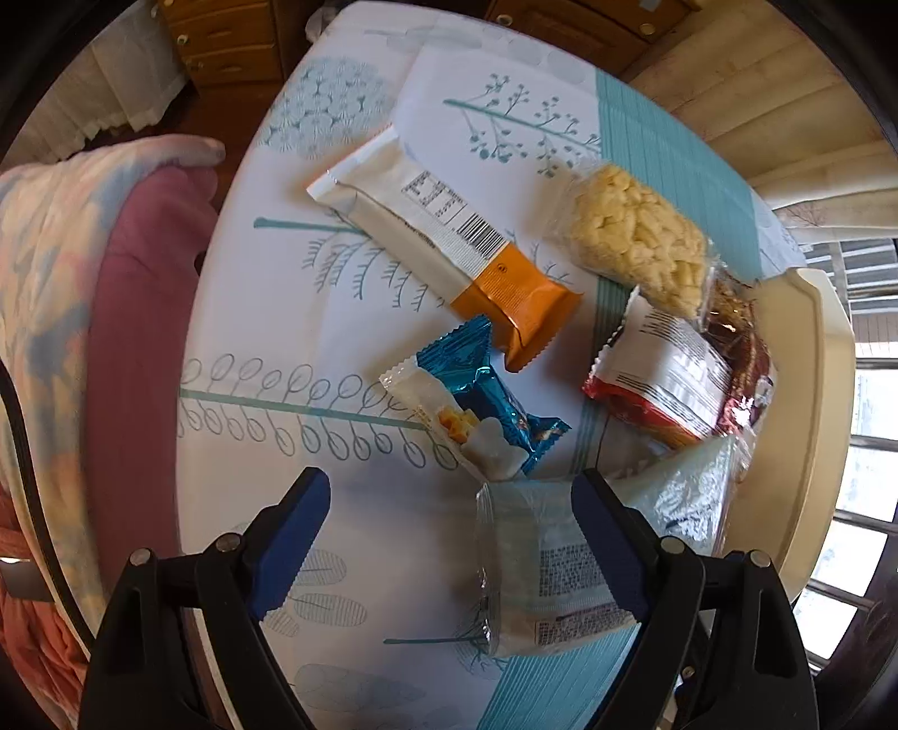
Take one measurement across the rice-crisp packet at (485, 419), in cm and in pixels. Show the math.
True size ~ 7.0 cm
Opposite edges: (430, 344), (526, 473)
Apparent size = sqrt((526 - 430)**2 + (473 - 344)**2) = 161 px
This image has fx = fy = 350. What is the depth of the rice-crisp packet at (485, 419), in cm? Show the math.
Depth = focal length * true size / apparent size = 350 * 7.0 / 161 = 15.2 cm
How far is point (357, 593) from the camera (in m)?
0.153
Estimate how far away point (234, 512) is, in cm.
13.8
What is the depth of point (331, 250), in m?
0.146
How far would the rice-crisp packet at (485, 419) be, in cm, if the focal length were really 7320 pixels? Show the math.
Depth = focal length * true size / apparent size = 7320 * 7.0 / 161 = 318.3 cm
